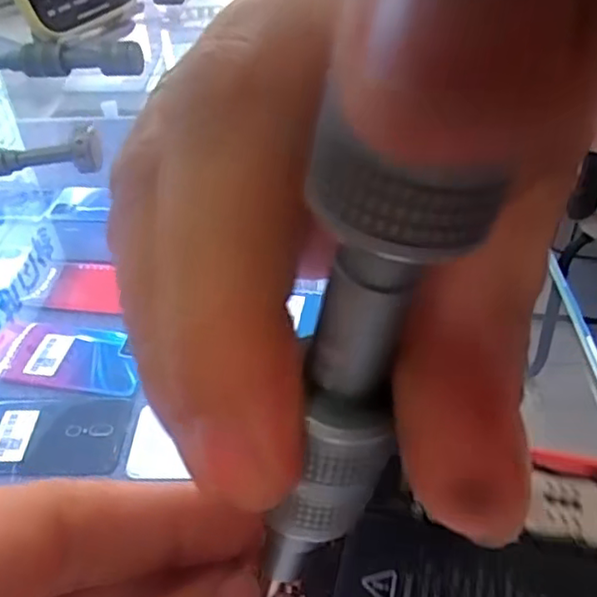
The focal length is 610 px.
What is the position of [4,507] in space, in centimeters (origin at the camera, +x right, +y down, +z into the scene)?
(-3.9, 2.8, 7.8)

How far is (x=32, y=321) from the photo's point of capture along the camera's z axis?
0.608 meters

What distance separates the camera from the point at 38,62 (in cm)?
34.0

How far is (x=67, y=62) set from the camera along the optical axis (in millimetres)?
341

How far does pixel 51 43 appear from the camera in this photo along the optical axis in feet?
1.123

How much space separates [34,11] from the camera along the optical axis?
335mm

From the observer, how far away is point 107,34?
1.269 feet

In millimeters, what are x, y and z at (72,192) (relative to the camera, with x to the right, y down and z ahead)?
(-286, -133, 767)

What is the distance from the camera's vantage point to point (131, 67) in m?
0.339

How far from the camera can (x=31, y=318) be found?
23.92 inches

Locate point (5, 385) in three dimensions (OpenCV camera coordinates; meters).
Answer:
(-0.261, 0.078, 0.526)

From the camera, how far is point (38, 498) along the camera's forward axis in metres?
0.082
